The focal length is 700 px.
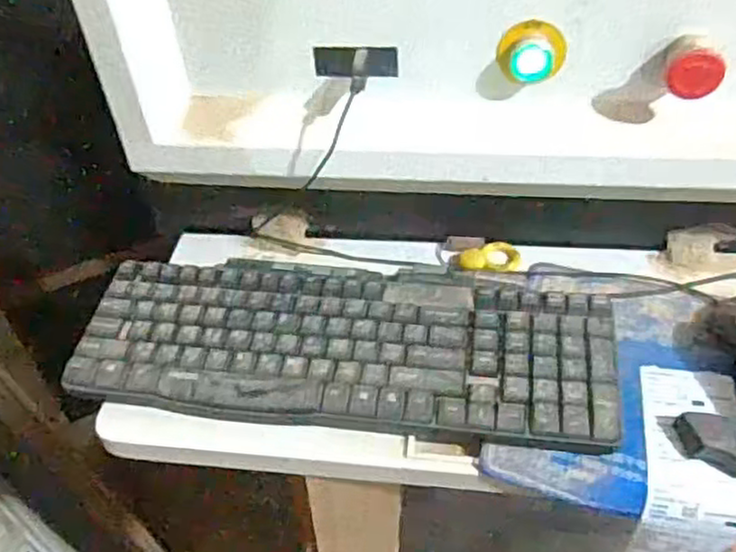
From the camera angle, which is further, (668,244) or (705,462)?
(668,244)

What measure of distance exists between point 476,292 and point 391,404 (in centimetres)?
11.8

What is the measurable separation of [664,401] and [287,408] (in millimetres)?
261

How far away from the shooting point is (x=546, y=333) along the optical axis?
19.89 inches

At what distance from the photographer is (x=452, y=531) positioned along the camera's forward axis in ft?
3.47

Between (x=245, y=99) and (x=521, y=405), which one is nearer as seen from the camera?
(x=521, y=405)

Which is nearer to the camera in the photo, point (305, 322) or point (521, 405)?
point (521, 405)

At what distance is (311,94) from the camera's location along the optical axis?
521 millimetres

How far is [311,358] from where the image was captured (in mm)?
507

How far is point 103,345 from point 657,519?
1.334 ft

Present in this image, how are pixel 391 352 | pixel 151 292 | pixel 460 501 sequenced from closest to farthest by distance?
pixel 391 352 < pixel 151 292 < pixel 460 501

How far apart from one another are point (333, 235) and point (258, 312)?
0.12 m

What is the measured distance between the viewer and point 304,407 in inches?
19.05

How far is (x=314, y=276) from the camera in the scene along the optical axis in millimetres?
559

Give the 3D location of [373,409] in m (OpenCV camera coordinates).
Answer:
(0.004, 0.091, 0.479)

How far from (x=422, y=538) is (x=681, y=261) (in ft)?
2.17

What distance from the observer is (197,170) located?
562mm

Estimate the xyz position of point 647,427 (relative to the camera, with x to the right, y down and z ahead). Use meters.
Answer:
(0.190, 0.103, 0.479)

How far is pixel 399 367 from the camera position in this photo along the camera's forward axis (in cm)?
49.5

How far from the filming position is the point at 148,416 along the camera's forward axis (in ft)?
1.72

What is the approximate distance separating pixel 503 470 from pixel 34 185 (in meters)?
1.31

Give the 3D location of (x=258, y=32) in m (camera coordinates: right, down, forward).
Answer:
(-0.078, -0.173, 0.503)

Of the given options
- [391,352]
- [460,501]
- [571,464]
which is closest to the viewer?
[571,464]
